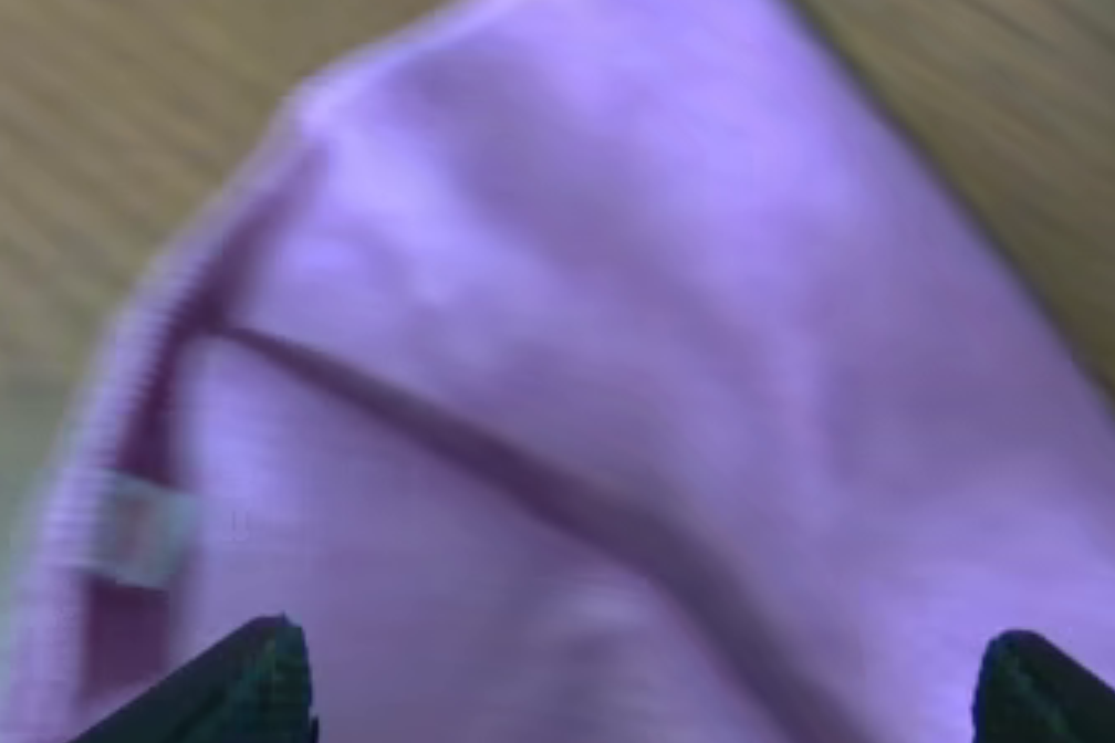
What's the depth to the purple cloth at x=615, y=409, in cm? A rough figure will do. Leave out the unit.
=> 24
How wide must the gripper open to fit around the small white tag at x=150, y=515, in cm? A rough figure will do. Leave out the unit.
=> 2
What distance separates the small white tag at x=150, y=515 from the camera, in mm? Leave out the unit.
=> 233
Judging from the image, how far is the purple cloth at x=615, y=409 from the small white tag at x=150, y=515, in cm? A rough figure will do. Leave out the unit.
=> 10
